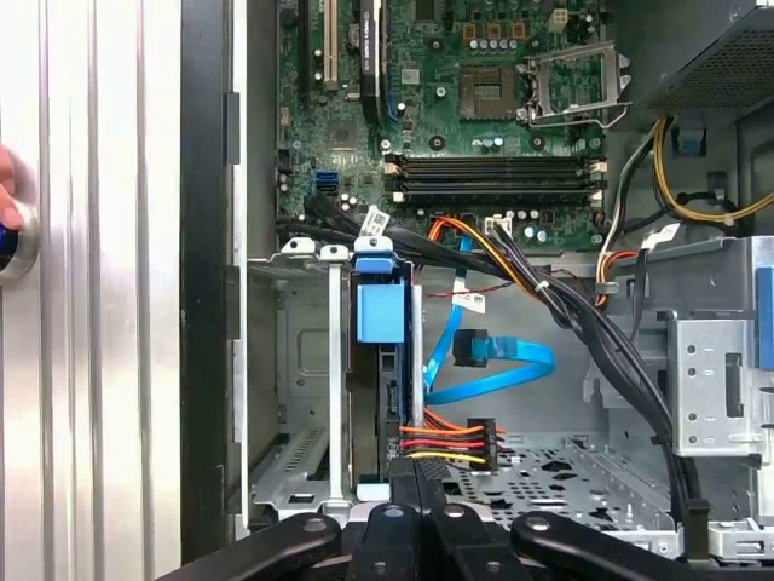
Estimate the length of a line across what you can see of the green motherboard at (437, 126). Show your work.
Real size ≈ 24.1 cm
Edge pixels: (279, 126), (599, 126)
Apparent size = 599 − 279 = 320 px
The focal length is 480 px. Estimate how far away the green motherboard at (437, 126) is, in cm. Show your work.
Distance from the camera = focal length × real size / apparent size = 480 × 24.1 / 320 = 36.1 cm
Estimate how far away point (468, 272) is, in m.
0.320
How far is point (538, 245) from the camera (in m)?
0.362
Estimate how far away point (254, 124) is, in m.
0.304
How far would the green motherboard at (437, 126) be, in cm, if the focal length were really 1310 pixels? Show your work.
Distance from the camera = focal length × real size / apparent size = 1310 × 24.1 / 320 = 98.7 cm
